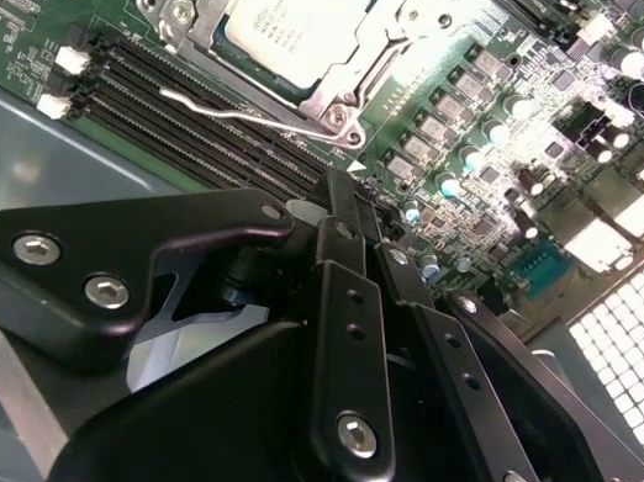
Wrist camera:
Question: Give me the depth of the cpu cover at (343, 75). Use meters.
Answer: About 0.18 m from the camera.

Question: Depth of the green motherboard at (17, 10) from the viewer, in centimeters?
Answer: It's 17 cm away.

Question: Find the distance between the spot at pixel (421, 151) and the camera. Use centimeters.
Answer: Estimated at 20 cm.

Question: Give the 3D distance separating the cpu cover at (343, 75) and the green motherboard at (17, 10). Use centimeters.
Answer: My estimate is 12 cm.

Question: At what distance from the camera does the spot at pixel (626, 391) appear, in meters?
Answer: Depth: 0.18 m.

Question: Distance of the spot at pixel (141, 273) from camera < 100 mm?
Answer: yep

